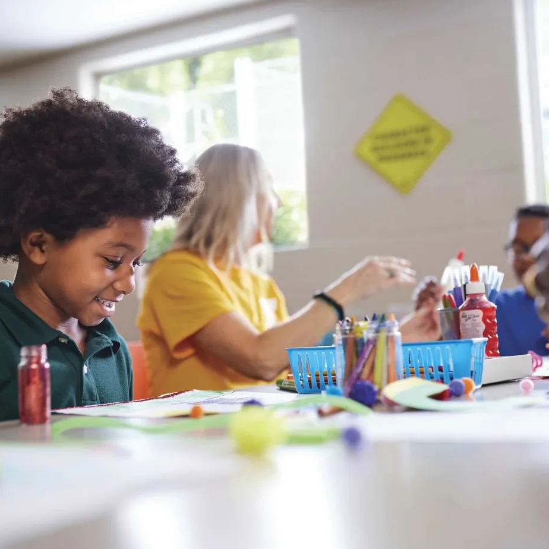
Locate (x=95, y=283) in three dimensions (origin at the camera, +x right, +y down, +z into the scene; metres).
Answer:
(-0.25, 0.01, 1.05)

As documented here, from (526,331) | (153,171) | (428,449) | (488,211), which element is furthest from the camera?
(488,211)

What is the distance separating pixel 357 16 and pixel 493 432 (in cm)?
244

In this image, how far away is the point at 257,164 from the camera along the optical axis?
1.92m

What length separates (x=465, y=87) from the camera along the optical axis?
8.53ft

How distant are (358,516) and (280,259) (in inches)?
101

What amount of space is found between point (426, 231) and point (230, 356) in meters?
1.28

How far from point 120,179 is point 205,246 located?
0.74 meters

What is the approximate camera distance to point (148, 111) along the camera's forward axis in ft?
11.2

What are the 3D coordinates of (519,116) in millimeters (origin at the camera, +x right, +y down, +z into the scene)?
(832, -537, 2520)

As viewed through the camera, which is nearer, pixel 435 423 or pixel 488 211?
pixel 435 423

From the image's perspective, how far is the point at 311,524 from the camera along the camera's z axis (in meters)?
0.37

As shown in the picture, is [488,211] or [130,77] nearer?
[488,211]

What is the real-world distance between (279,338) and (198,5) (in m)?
1.92

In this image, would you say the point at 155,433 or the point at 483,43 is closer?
the point at 155,433

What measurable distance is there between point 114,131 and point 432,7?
189cm

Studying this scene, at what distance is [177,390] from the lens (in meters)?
1.66

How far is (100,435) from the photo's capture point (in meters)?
0.64

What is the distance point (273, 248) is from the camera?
3.01m

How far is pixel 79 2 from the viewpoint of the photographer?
2.98 meters

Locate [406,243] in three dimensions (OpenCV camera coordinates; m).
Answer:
(0.48, -0.11, 2.69)

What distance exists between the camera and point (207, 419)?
700 millimetres

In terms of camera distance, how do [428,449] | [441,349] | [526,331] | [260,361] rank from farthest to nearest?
1. [526,331]
2. [260,361]
3. [441,349]
4. [428,449]
